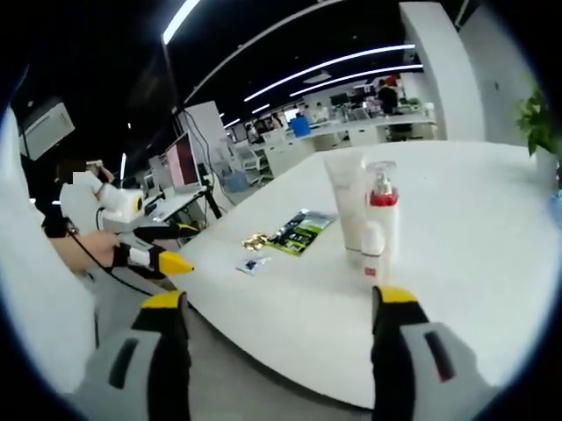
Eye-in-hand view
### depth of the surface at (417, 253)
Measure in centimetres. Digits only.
24.2

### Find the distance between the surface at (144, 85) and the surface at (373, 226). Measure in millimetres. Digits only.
887

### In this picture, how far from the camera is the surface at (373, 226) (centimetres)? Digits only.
18.2

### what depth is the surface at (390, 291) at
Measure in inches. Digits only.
3.2

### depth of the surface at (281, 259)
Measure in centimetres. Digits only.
37.1

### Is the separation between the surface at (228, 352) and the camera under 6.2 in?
No.

